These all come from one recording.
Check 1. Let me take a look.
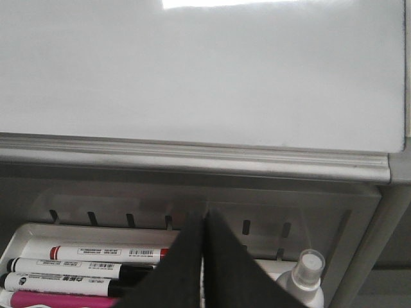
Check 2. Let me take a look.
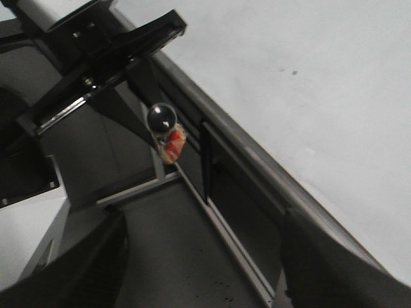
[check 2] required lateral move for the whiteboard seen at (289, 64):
right
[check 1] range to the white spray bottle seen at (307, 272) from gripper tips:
14.1 centimeters
